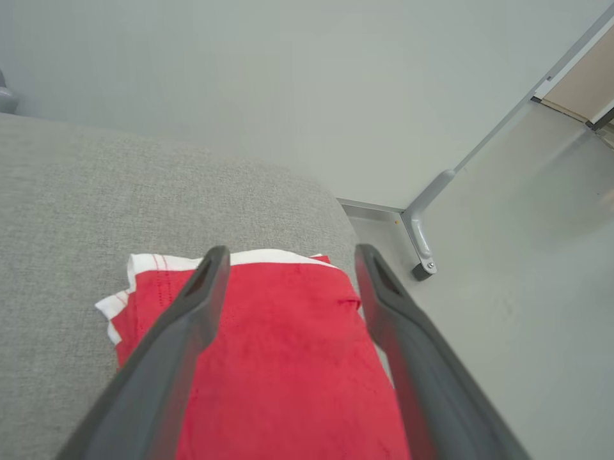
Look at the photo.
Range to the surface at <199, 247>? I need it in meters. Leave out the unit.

0.238

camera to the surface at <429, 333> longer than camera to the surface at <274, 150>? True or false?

False

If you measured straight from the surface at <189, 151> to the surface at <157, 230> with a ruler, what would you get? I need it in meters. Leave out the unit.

0.106

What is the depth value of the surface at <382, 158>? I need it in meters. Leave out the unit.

0.737

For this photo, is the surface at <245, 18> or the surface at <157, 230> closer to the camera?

surface at <157, 230>

